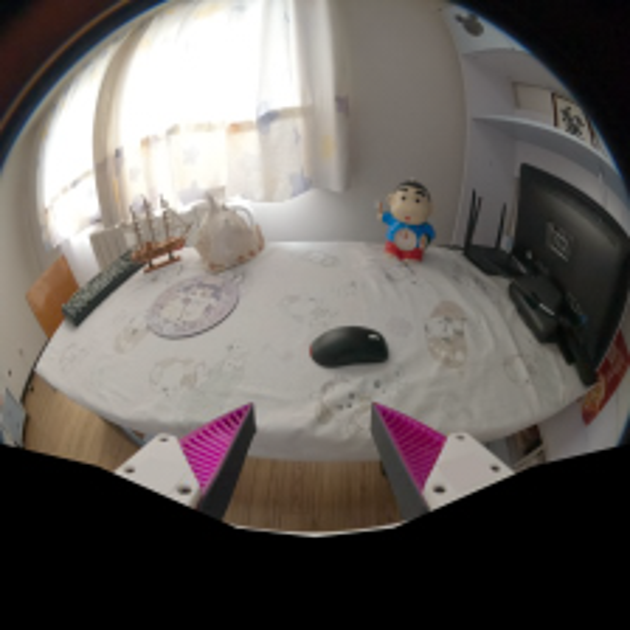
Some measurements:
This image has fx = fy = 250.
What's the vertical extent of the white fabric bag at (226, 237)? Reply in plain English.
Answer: In this pose, the height of the white fabric bag at (226, 237) is 0.140 meters.
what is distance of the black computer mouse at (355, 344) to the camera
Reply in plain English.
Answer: Looking through the camera, the black computer mouse at (355, 344) is about 0.380 meters away.
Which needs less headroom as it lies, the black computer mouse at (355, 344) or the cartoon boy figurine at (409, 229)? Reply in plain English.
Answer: The one that's less tall is the black computer mouse.
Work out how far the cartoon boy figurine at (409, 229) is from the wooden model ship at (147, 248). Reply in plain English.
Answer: A straight line from the cartoon boy figurine at (409, 229) to the wooden model ship at (147, 248) would be 0.740 meters long.
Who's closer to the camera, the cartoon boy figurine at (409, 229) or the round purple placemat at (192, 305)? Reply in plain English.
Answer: The nearer to the camera, of the cartoon boy figurine at (409, 229) and the round purple placemat at (192, 305), is the round purple placemat.
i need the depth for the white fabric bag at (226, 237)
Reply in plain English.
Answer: Judging by eye, the white fabric bag at (226, 237) is 0.572 meters from the camera.
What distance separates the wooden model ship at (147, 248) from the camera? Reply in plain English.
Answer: The wooden model ship at (147, 248) is at a depth of 0.582 meters.
